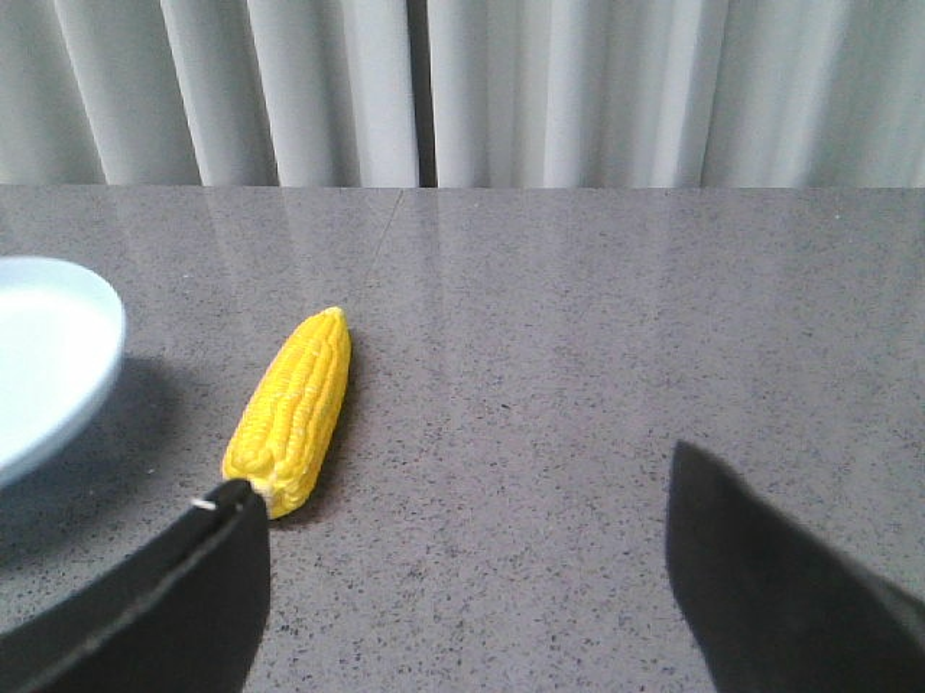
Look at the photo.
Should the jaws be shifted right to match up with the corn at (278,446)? nope
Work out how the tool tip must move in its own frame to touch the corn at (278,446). left by 9.4 centimetres; down by 10.9 centimetres; forward by 21.4 centimetres
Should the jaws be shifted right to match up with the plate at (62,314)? nope
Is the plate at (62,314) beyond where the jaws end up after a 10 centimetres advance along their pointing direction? yep
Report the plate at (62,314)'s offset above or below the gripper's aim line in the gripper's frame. down by 8.5 centimetres
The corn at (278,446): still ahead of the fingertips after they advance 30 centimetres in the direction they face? nope
